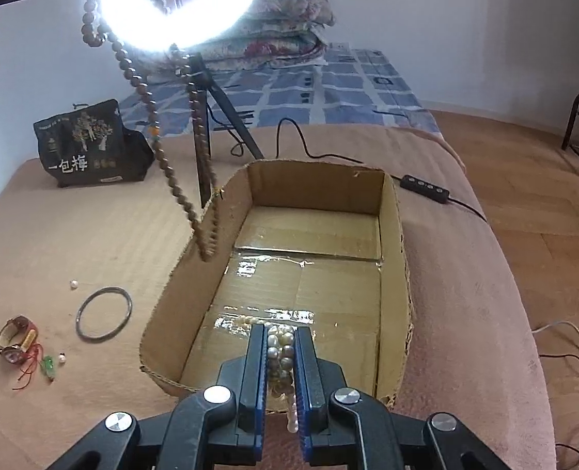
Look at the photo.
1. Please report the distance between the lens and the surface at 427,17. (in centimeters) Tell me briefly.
Along the camera's viewing axis, the surface at 427,17 is 118.1cm out.
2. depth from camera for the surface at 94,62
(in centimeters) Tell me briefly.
The surface at 94,62 sits 82.8cm from the camera.
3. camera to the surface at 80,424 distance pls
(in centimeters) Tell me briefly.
The range from the camera to the surface at 80,424 is 19.6cm.
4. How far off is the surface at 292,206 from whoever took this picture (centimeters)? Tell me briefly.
From where the picture was taken, the surface at 292,206 is about 38.3cm away.
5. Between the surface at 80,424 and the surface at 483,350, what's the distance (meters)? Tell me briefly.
The Euclidean distance from the surface at 80,424 to the surface at 483,350 measures 0.366m.
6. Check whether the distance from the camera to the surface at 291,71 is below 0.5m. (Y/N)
N
